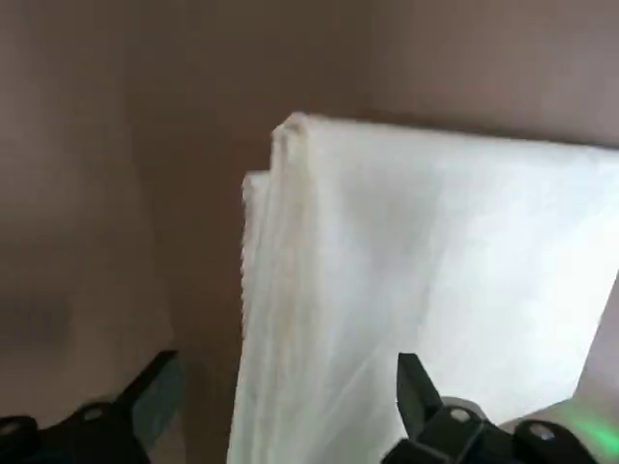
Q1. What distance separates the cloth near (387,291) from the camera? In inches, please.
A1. 8.4 in.

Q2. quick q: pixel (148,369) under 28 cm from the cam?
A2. Yep.

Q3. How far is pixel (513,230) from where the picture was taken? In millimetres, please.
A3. Around 250 mm.

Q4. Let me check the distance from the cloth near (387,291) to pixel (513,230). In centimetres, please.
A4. Roughly 10.5 cm.

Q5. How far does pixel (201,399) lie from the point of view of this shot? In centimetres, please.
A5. 19.3 cm from the camera.

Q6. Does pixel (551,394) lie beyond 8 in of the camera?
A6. Yep.

